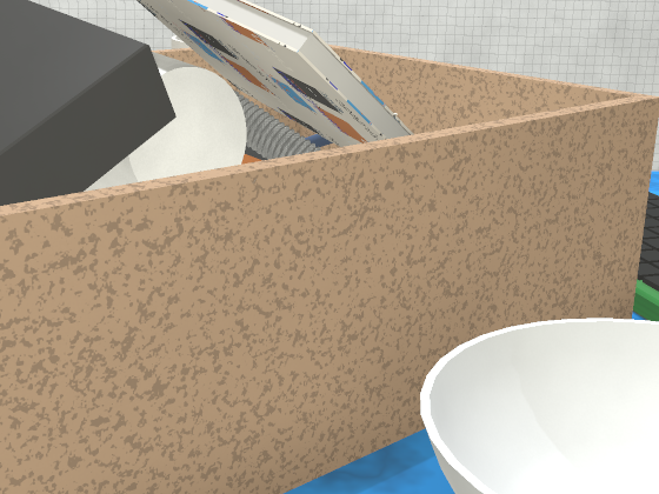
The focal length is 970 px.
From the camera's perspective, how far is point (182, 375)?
0.299 metres

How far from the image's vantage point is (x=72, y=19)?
382mm

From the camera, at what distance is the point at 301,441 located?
0.344 metres

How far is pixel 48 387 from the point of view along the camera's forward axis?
0.879 ft

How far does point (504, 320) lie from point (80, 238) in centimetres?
20.7

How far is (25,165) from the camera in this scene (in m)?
0.337

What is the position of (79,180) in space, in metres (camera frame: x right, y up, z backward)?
(-0.093, 0.025, -0.357)

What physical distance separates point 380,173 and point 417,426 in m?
0.112

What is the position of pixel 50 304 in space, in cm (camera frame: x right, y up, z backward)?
(-7.6, -1.5, -26.1)

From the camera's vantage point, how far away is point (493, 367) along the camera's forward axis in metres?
0.355

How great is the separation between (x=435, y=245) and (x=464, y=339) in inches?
1.94

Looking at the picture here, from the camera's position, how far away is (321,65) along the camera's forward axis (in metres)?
0.344

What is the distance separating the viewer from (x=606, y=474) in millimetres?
353

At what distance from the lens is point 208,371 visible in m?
0.306

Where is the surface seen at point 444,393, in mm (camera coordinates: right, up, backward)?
(39, -49, -327)

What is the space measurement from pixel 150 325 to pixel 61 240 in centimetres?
4.1
